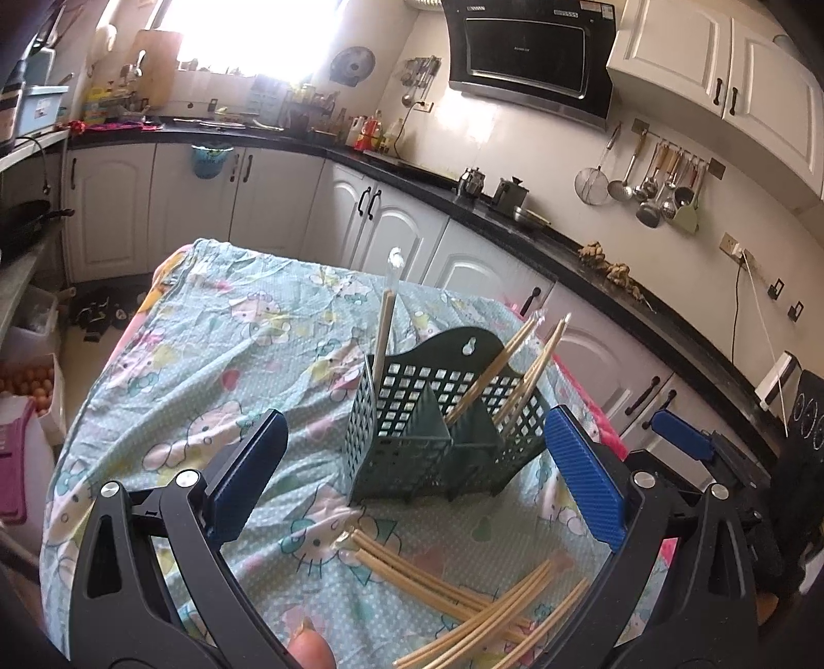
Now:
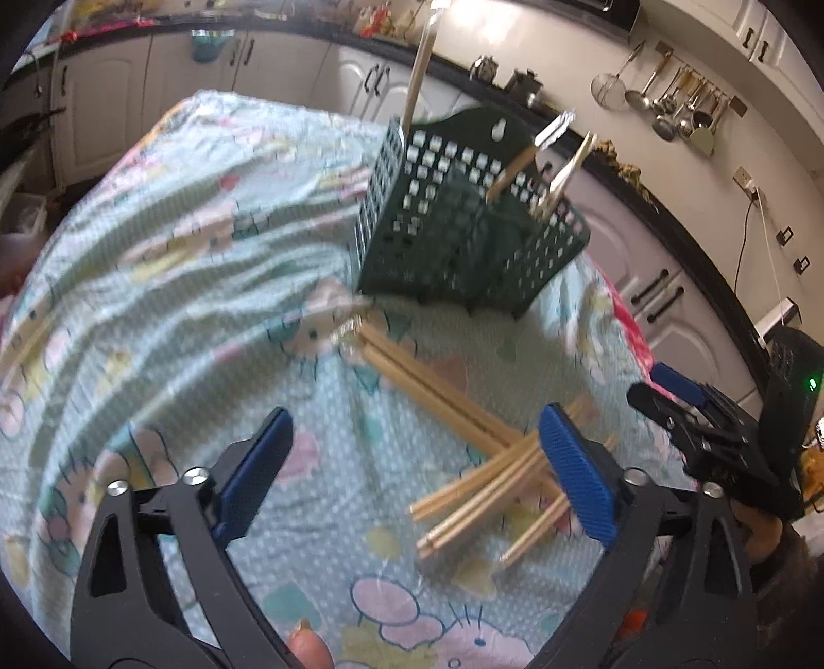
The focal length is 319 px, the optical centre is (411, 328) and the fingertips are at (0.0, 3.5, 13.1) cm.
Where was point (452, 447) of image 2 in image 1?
[429, 618]
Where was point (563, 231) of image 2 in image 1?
[533, 423]
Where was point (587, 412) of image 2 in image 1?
[559, 566]
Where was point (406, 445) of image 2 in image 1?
[392, 620]
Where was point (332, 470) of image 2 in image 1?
[337, 639]
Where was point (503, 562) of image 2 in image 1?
out of view
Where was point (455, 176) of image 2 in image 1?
[429, 401]
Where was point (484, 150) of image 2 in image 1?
[456, 369]
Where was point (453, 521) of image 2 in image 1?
[430, 667]
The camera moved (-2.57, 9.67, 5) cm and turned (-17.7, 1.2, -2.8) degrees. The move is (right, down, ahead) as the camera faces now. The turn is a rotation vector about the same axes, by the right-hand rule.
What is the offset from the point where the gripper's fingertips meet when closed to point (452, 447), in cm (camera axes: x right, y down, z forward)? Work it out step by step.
In image 1: (429, 618)
Lens distortion: large, but it has little effect on this depth
Without the rotation = (429, 618) rotated by (17.7, -1.2, 2.8) degrees = (410, 474)
Shift in x = 410 − 452 = -42 px
Pixels from centre = 410 − 411 = -1 px
Depth = (focal length × move right − pixels from centre × move ahead) / shift = (319 × (-2.57) − (-1) × 5) / (-42) = (-819.83 − (-5)) / (-42) = -814.83 / (-42) = 19.4 cm
Right of the camera ≈ 2.6 cm
Down from the camera ≈ 7.7 cm
From the fingertips = (right, down, depth) − fingertips = (2.6, 7.7, 19.4) − (0.0, 3.5, 13.1) = (2.6, 4.2, 6.3) cm
Is that point where the fingertips would close? no
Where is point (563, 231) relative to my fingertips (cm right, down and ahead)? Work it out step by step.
In image 1: (533, 423)
Lens distortion: too large to triangulate
Depth ≈ 22.7 cm
Right of the camera ≈ 12.2 cm
Down from the camera ≈ -7.8 cm
From the fingertips = (right, down, depth) − fingertips = (12.2, -7.8, 22.7) − (0.0, 3.5, 13.1) = (12.2, -11.3, 9.6) cm
Is that point where the fingertips would close? no
